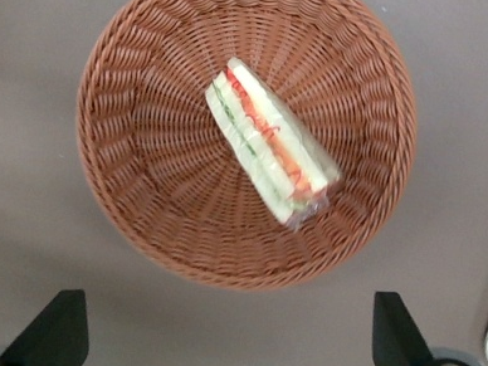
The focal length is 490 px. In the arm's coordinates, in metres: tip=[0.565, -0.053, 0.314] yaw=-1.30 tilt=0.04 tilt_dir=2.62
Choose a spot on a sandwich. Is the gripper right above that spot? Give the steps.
Sandwich: pixel (269, 141)
Going straight down, the gripper lands at: (261, 156)
Error right in the image ~ 0.006 m
Error up in the image ~ 0.010 m
Image right, in the arm's axes = (cos(yaw), sin(yaw)) = (cos(-1.30), sin(-1.30)) = (0.267, -0.964)
Image up, in the arm's axes = (-sin(yaw), cos(yaw)) = (0.964, 0.267)
Move = error right * image right + error up * image up = 0.006 * (0.267, -0.964) + 0.010 * (0.964, 0.267) = (0.011, -0.003) m
Target = tip + move = (0.565, -0.053) + (0.011, -0.003) = (0.576, -0.056) m
Length of the move = sqrt(0.011**2 + (-0.003)**2) = 0.011 m
Lined up (within 0.02 m)? 0.011 < 0.02, so yes
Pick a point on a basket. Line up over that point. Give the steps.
Basket: pixel (142, 213)
Going straight down, the gripper lands at: (261, 156)
Error right in the image ~ -0.116 m
Error up in the image ~ -0.071 m
Image right, in the arm's axes = (cos(yaw), sin(yaw)) = (cos(-1.30), sin(-1.30)) = (0.267, -0.964)
Image up, in the arm's axes = (-sin(yaw), cos(yaw)) = (0.964, 0.267)
Move = error right * image right + error up * image up = -0.116 * (0.267, -0.964) + (-0.071) * (0.964, 0.267) = (-0.099, 0.093) m
Target = tip + move = (0.565, -0.053) + (-0.099, 0.093) = (0.466, 0.040) m
Length of the move = sqrt((-0.099)**2 + 0.093**2) = 0.136 m
Lined up before the move (within 0.02 m)? 0.136 >= 0.02, so no
